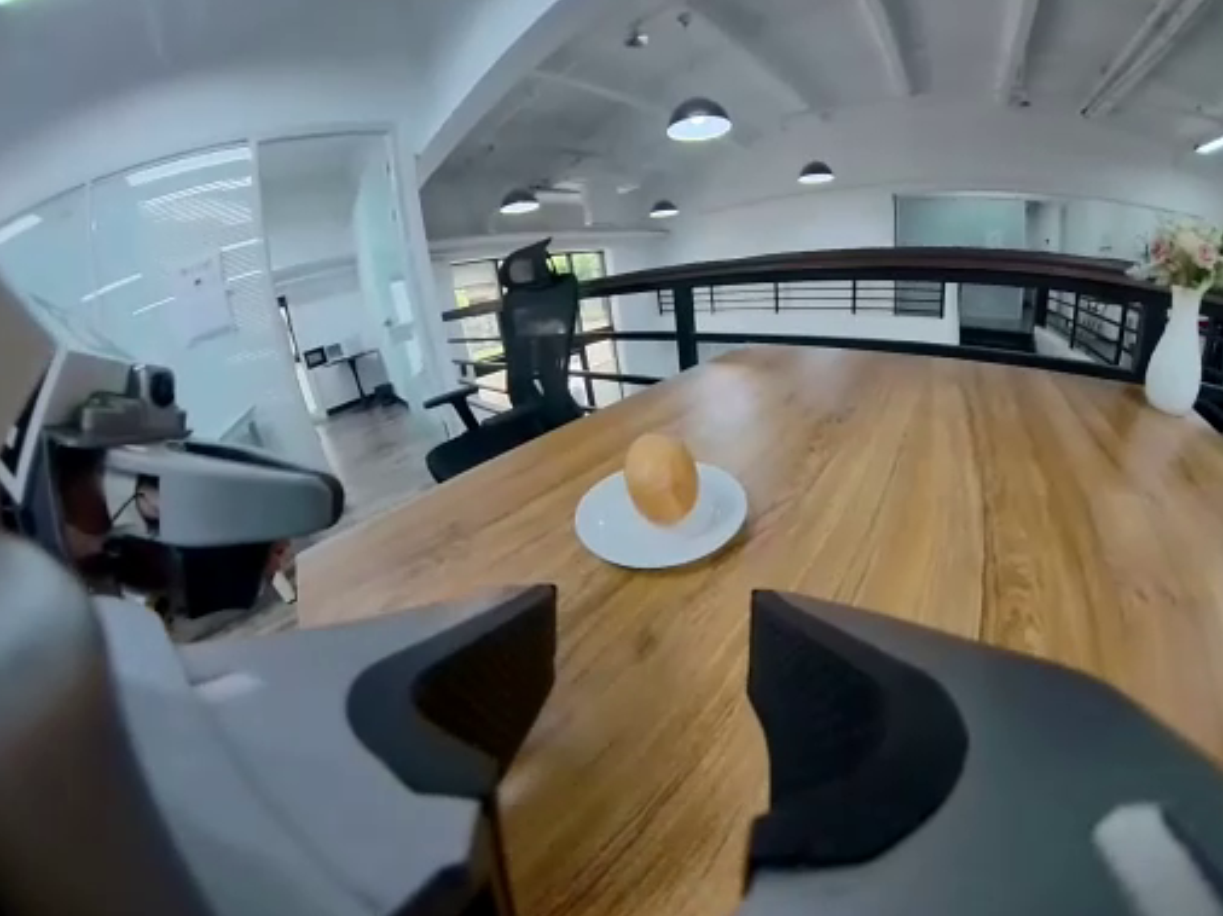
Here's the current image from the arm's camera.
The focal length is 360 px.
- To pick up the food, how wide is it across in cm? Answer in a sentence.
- The food measures 5.9cm across.
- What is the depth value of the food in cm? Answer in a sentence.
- In camera coordinates, the food has a depth of 28.1cm.
